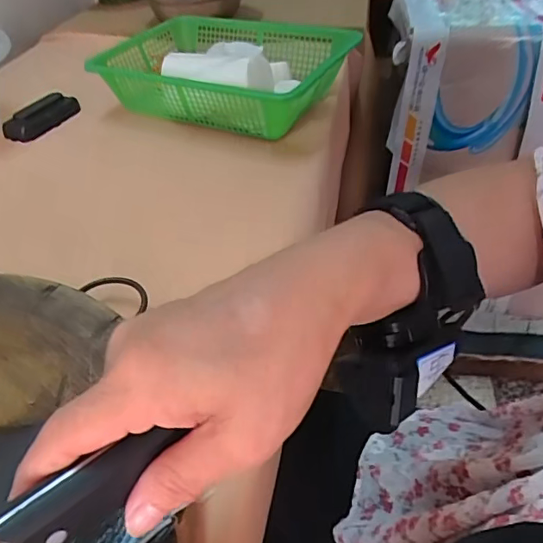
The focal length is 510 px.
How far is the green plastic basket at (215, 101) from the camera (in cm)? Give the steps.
Endpoints: (86, 64), (331, 86)
Actual size: about 34.9 cm
Size in the image = sqrt((331 - 86)^2 + (86 - 64)^2) = 246 px
Depth = focal length * actual size / size in the image = 510 * 34.9 / 246 = 72.4 cm
